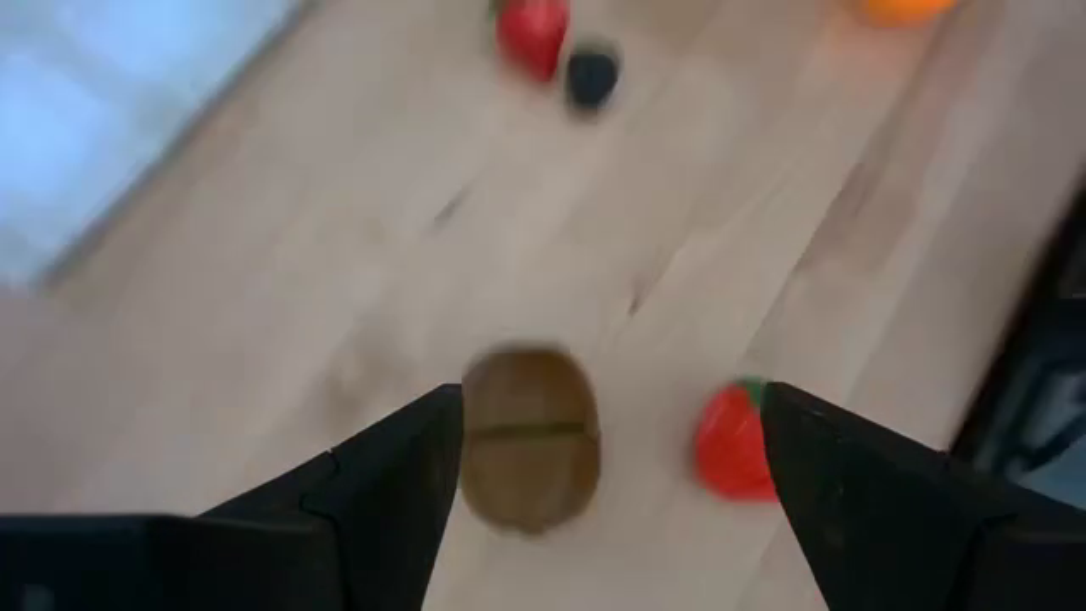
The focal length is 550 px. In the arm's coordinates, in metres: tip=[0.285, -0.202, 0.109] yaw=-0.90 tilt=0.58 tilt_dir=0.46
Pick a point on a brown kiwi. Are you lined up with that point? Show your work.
Brown kiwi: pixel (530, 464)
Where the gripper would land: (549, 418)
Offset right in the picture ~ -0.005 m
Offset up in the picture ~ -0.015 m
Picture right, in the arm's axes = (cos(yaw), sin(yaw)) = (cos(-0.90), sin(-0.90)) = (0.622, -0.783)
Picture up, in the arm's axes = (-sin(yaw), cos(yaw)) = (0.783, 0.622)
Move = offset right * picture right + offset up * picture up = -0.005 * (0.622, -0.783) + (-0.015) * (0.783, 0.622) = (-0.015, -0.005) m
New position = tip + move = (0.285, -0.202) + (-0.015, -0.005) = (0.270, -0.207) m
Length of the move = sqrt((-0.015)**2 + (-0.005)**2) = 0.016 m
Lined up (within 0.02 m)? 0.016 < 0.02, so yes
